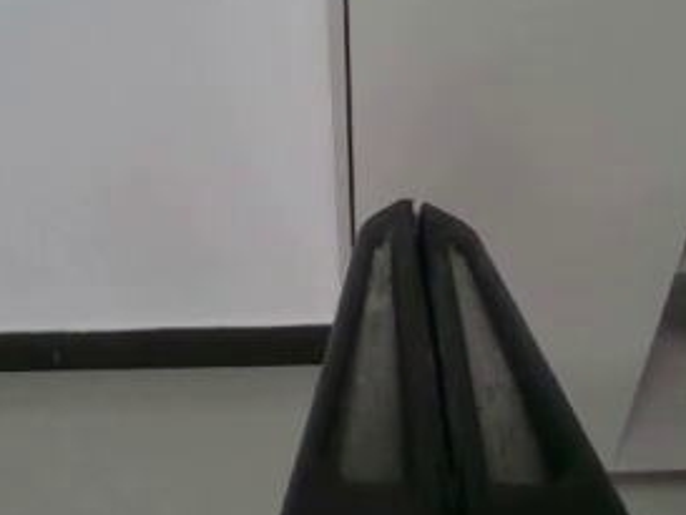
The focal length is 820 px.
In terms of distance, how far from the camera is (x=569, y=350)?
2.034 feet

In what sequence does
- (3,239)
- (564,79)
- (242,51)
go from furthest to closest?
1. (3,239)
2. (242,51)
3. (564,79)

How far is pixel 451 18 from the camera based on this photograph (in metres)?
0.433

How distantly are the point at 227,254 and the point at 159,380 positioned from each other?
0.652 ft

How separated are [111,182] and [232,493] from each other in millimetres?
350

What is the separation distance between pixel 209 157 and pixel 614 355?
41.9 centimetres

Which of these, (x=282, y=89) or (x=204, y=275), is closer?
(x=282, y=89)

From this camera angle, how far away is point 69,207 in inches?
33.48

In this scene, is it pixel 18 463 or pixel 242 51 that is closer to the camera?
pixel 242 51

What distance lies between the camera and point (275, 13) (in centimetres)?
71.6

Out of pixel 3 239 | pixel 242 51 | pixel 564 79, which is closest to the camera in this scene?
pixel 564 79

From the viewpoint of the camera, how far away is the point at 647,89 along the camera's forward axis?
18.43 inches

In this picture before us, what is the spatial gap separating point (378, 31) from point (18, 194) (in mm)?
534

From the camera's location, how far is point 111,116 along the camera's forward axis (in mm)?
782

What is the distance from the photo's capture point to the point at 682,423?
789 millimetres

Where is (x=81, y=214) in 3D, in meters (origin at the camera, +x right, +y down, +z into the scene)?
(-0.270, -0.044, 0.858)

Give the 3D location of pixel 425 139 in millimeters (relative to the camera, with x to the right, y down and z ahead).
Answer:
(48, -69, 484)

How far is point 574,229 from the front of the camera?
1.765 ft

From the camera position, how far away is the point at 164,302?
0.943m

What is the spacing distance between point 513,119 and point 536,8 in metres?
0.068

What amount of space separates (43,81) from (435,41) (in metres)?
0.453

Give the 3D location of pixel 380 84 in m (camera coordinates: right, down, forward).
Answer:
(0.021, -0.095, 0.458)

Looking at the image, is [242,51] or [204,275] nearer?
[242,51]
